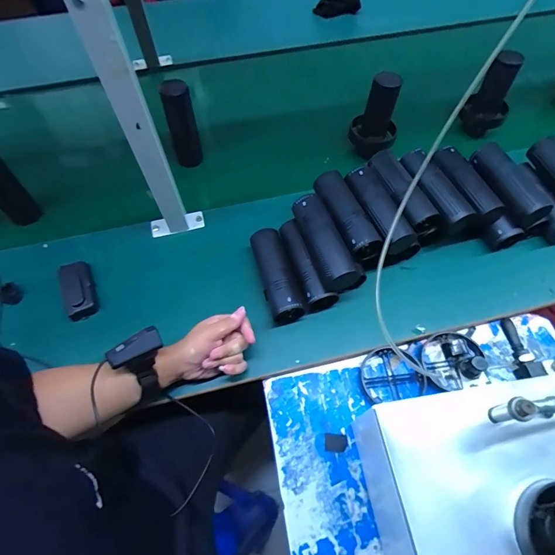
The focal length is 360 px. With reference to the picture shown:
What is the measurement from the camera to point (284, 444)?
541 mm

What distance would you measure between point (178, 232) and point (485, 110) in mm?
716

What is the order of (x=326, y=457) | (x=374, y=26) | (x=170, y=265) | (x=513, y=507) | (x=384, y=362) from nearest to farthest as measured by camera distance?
(x=513, y=507) < (x=326, y=457) < (x=384, y=362) < (x=170, y=265) < (x=374, y=26)

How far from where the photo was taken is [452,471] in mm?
386

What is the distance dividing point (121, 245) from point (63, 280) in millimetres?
115

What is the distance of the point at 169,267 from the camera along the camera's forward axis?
2.209 ft

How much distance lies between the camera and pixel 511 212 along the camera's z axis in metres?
0.637

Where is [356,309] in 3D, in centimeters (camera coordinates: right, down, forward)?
(13.7, 5.5, 62.7)

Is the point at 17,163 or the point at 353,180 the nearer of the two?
the point at 353,180

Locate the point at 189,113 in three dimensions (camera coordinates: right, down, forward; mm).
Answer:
(-171, -320, 712)

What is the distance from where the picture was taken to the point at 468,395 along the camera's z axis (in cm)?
43.1

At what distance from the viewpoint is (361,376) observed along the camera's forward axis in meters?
0.583

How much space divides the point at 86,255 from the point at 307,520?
0.560 m

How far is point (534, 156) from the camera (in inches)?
26.89

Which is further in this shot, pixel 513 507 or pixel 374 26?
pixel 374 26

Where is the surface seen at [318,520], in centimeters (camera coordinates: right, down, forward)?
(5.5, 33.0, 49.4)

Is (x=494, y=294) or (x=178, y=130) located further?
(x=178, y=130)

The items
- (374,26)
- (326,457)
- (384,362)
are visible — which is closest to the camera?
(326,457)

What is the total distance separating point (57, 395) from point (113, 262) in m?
0.278

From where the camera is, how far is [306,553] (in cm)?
47.6

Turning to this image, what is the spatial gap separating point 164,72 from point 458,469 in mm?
1100

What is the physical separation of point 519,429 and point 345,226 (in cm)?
36.0

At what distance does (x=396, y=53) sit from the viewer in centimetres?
119.8
